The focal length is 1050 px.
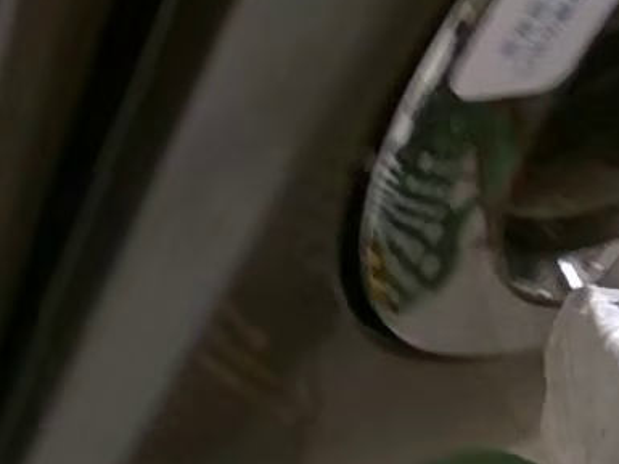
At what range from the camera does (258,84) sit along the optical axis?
1.283ft

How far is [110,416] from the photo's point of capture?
1.785 ft

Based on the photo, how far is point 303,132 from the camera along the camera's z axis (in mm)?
423

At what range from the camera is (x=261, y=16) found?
0.366m

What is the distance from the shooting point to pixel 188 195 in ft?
1.394
